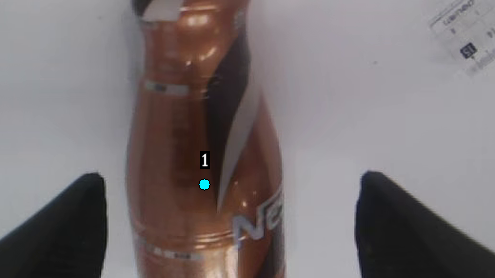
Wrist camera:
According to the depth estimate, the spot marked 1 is six inches from the camera.
